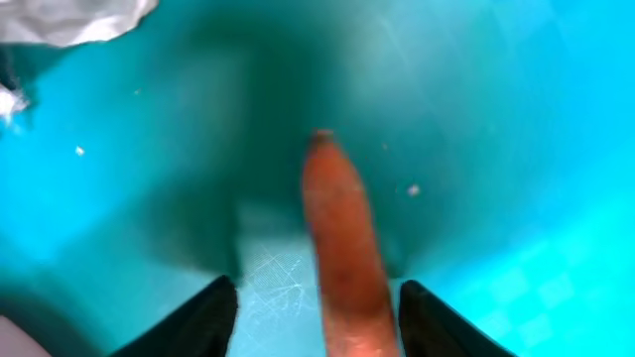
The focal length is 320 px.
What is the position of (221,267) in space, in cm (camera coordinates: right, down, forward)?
(-3.1, 2.8, 10.3)

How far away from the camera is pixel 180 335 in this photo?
0.200ft

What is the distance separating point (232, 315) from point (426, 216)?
65 millimetres

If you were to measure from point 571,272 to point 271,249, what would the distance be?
104mm

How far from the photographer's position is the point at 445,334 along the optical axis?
0.063 meters

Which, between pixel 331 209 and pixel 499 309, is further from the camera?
pixel 499 309

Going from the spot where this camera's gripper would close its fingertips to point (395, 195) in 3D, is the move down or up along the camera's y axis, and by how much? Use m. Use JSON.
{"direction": "up", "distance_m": 0.029}

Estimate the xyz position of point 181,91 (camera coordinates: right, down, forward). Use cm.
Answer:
(-3.7, -2.4, 8.6)

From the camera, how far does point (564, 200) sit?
10.2 centimetres

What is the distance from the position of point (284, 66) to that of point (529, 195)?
84 millimetres

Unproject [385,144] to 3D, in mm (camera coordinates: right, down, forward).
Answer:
(19, -10, 93)

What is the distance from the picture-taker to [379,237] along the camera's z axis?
4.04 inches

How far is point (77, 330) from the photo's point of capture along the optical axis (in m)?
0.109

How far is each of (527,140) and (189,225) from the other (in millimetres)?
105

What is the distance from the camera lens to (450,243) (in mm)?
105

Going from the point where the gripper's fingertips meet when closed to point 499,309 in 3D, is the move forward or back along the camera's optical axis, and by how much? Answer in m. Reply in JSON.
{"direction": "forward", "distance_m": 0.019}

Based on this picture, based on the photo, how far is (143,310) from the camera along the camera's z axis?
108mm

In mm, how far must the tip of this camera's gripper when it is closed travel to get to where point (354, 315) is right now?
13

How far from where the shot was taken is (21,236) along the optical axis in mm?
97

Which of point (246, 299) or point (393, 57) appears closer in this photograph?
point (393, 57)

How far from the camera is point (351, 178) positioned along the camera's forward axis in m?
0.088

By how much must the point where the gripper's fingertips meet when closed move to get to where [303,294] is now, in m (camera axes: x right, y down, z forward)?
(-0.004, 0.005, 0.013)

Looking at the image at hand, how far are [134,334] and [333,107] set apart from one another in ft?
0.337

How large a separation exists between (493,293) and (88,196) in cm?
13.5

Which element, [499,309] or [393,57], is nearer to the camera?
[393,57]
